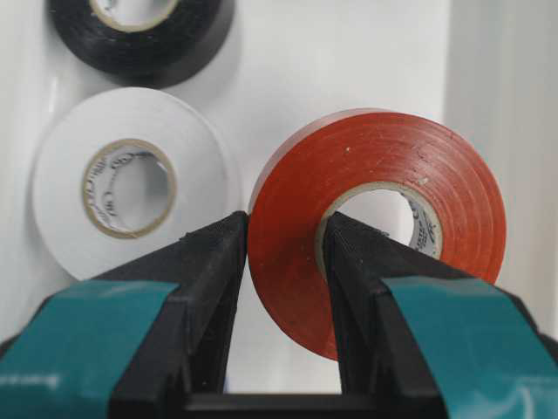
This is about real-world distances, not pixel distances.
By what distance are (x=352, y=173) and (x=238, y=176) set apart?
0.283 ft

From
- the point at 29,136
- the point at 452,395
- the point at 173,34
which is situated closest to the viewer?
the point at 452,395

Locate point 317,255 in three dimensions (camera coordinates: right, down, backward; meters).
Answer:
(0.012, 0.012, -0.138)

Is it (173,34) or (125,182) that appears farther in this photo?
(125,182)

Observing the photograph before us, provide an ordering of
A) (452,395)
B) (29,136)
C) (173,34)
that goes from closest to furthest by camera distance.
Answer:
1. (452,395)
2. (173,34)
3. (29,136)

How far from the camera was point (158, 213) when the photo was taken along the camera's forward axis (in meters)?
0.219

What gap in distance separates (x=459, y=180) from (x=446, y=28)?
4.01 inches

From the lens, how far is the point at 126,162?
0.222 metres

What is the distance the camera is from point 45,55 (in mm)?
222

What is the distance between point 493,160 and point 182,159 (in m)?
0.114

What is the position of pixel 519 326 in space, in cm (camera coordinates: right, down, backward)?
(3.1, 1.5, -7.0)

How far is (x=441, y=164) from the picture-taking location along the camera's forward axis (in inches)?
5.25

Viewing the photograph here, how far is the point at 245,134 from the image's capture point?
0.714 ft

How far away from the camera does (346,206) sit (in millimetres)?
210

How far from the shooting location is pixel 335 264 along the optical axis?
121 millimetres

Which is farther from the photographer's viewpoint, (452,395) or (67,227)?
(67,227)

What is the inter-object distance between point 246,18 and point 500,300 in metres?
0.176

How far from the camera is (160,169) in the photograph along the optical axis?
0.725 ft

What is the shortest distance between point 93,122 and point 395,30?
0.394ft

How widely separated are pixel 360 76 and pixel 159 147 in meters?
0.082

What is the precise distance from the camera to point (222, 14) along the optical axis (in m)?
0.205

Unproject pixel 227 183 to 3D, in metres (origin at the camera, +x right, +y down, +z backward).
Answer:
(-0.015, -0.008, -0.199)

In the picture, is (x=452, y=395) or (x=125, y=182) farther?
(x=125, y=182)
